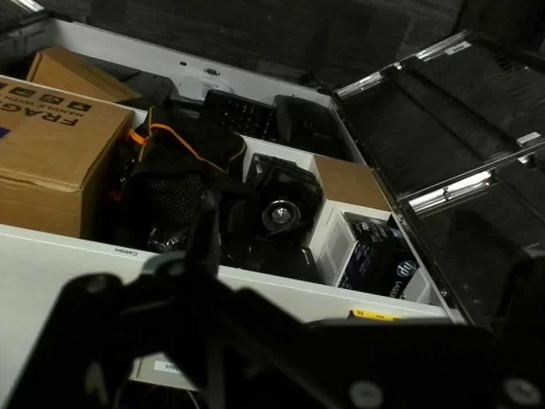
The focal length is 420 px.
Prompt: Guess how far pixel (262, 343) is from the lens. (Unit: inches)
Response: 3.1 inches

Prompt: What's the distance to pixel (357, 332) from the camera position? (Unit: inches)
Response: 3.7 inches

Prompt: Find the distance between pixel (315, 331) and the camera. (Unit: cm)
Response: 8.4 centimetres

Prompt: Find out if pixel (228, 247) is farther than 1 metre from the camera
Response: no

